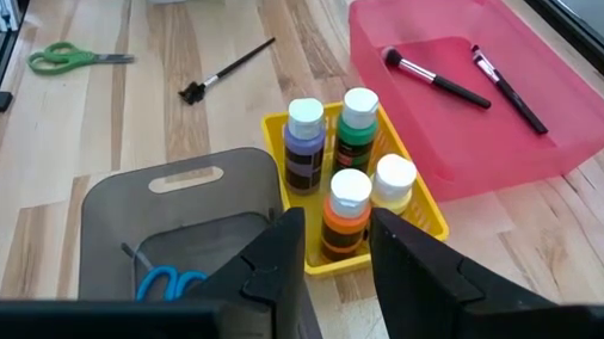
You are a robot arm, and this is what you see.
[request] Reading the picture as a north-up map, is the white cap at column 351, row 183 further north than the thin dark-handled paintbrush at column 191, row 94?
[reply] no
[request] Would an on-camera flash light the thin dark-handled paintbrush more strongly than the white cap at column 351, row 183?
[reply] no
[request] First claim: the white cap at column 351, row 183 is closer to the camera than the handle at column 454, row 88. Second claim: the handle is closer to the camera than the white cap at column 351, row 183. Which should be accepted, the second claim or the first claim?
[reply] the first claim
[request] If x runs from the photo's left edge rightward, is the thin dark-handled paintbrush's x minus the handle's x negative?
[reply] yes
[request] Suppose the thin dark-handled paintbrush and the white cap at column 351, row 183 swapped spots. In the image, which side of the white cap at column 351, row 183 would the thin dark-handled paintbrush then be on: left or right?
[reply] right
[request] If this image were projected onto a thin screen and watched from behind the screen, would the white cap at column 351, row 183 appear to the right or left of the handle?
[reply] right
